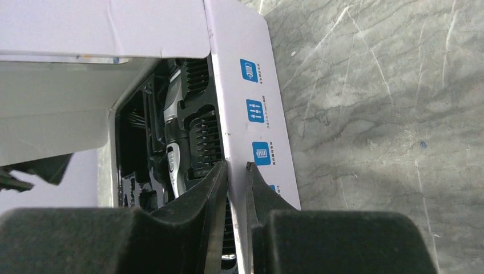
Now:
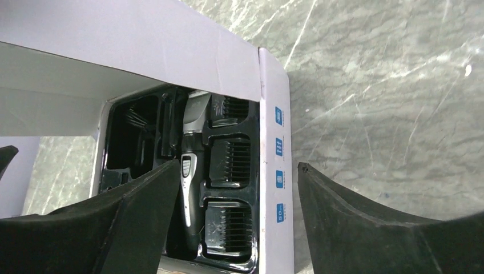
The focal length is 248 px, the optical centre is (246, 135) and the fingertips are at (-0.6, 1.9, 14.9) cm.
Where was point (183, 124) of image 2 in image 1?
[163, 113]
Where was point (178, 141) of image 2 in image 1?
[164, 133]
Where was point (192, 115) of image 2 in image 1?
[170, 100]
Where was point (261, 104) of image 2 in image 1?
[213, 60]
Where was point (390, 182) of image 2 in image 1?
[425, 122]
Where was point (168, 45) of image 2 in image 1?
out of view
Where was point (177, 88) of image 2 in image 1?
[154, 75]
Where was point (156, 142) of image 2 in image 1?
[148, 140]
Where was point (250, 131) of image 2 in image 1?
[213, 98]
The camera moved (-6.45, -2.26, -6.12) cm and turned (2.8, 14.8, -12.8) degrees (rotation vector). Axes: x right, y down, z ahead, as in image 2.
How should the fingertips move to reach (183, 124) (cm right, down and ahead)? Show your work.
In image 1: (163, 113)
Lens distortion: small
With the camera's turn undone = (163, 113) rotated by (-2.8, -14.8, 12.8) degrees = (91, 95)
Parallax in x = 91 - 183 = -92 px
Pixels from centre = 91 - 246 = -155 px
Depth = (focal length × move right - pixels from centre × move ahead) / parallax = (248 × (-6.45) - (-155) × (-6.12)) / (-92) = (-1599.6 - 948.6) / (-92) = -2548.2 / (-92) = 27.7 cm
Right of the camera = (x - centre x) × depth / focal length = (183 - 246) × 27.7 / 248 = -7.0 cm
Down from the camera = (y - centre y) × depth / focal length = (124 - 135) × 27.7 / 248 = -1.2 cm
From the fingertips = (right, down, depth) - fingertips = (-7.0, -1.2, 27.7) - (-0.6, 1.9, 14.9) = (-6.4, -3.1, 12.8) cm
Would the fingertips close on that exact spot? no
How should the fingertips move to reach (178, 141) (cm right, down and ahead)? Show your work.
In image 1: (164, 133)
Lens distortion: small
With the camera's turn undone = (164, 133) rotated by (-2.8, -14.8, 12.8) degrees = (87, 117)
Parallax in x = 87 - 178 = -91 px
Pixels from centre = 87 - 246 = -159 px
Depth = (focal length × move right - pixels from centre × move ahead) / parallax = (248 × (-6.45) - (-159) × (-6.12)) / (-91) = (-1599.6 - 973.08) / (-91) = -2572.68 / (-91) = 28.3 cm
Right of the camera = (x - centre x) × depth / focal length = (178 - 246) × 28.3 / 248 = -7.8 cm
Down from the camera = (y - centre y) × depth / focal length = (141 - 135) × 28.3 / 248 = 0.7 cm
From the fingertips = (right, down, depth) - fingertips = (-7.8, 0.7, 28.3) - (-0.6, 1.9, 14.9) = (-7.2, -1.2, 13.4) cm
Would the fingertips close on that exact spot? no
